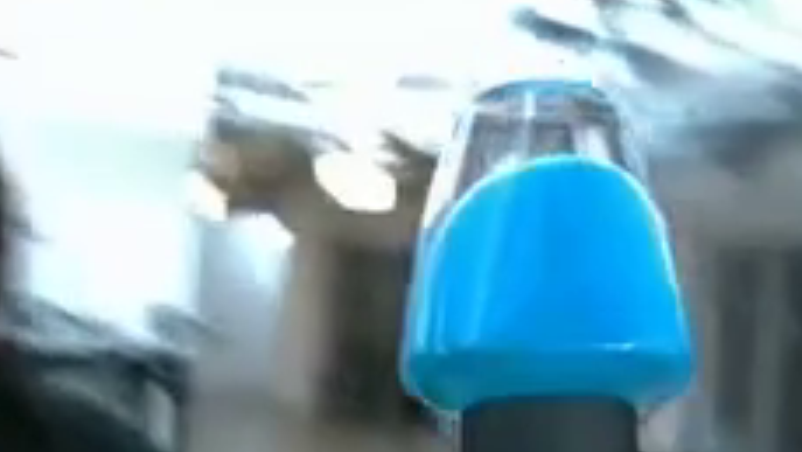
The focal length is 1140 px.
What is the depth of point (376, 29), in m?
4.856
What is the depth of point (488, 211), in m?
0.099
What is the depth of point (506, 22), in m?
4.881
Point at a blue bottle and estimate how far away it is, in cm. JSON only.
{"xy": [544, 296], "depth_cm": 9.5}
